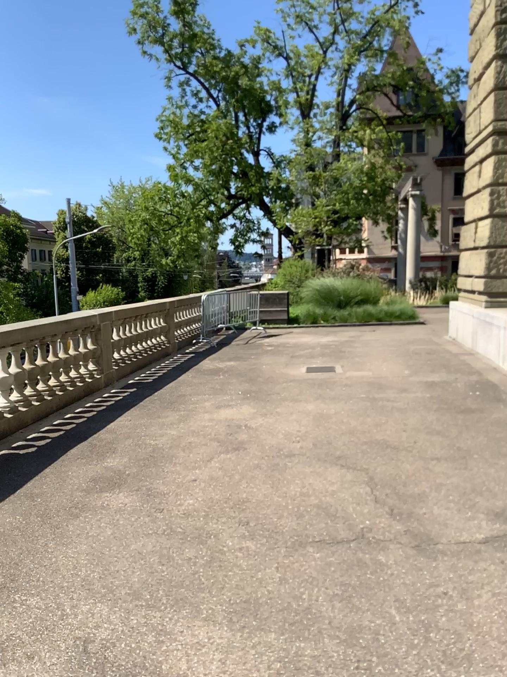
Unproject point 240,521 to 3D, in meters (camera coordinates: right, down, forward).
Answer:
(-0.07, 1.17, 3.46)

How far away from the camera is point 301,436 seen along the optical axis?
16.4 feet

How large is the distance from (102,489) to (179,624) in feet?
6.04

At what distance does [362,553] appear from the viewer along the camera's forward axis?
9.91 ft

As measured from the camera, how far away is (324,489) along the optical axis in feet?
12.7

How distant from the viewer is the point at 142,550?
3174 mm

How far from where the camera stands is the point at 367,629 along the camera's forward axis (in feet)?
7.74

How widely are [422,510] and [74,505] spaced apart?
7.61 feet

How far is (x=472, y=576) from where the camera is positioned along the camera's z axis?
8.94 ft

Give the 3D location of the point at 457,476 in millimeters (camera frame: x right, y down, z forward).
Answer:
(1466, 1038, 4023)

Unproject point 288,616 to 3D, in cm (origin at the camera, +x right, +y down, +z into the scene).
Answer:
(16, 126, 248)

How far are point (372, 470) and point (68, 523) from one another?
2156 mm

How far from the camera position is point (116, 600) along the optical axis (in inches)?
106

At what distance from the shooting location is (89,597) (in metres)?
2.73

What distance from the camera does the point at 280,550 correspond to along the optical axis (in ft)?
10.1
